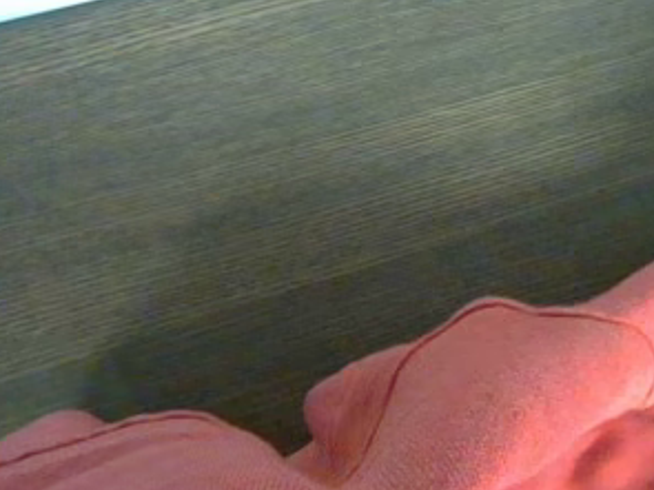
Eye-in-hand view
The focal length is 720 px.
At what distance from the camera does the spot at pixel <349, 25> appear in cm?
Answer: 33.7 centimetres.
Less than 10 centimetres from the camera: is that where the spot at pixel <346, 41> is?
Answer: No.
Depth estimate for the spot at pixel <54, 103>, please. Use cm.
Answer: 33.1 centimetres.
Work out how far the spot at pixel <346, 41> is from the spot at pixel <400, 220>. Use cm.
Answer: 8.7 centimetres.
How far do you reckon the spot at pixel <103, 41> is from the spot at pixel <287, 295> in cm?
Answer: 13.8 centimetres.
